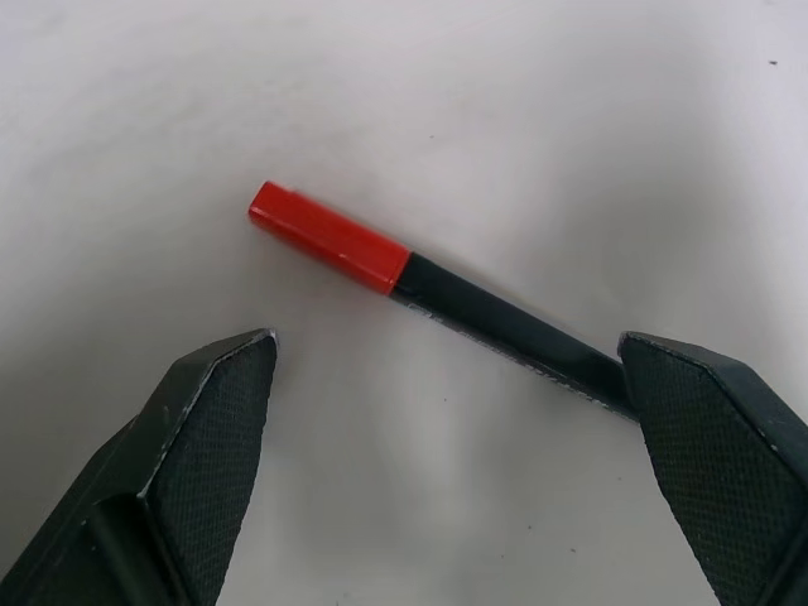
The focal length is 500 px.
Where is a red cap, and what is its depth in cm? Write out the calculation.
Pixel: (374, 259)
Edge pixels: (254, 200), (400, 273)
Apparent size = sqrt((400 - 254)**2 + (273 - 200)**2) = 163 px
Real size ~ 3.6 cm
Distance from the camera = focal length * real size / apparent size = 500 * 3.6 / 163 = 11.0 cm
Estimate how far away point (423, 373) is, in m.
0.12
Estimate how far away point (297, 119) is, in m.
0.13
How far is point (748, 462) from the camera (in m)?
0.06
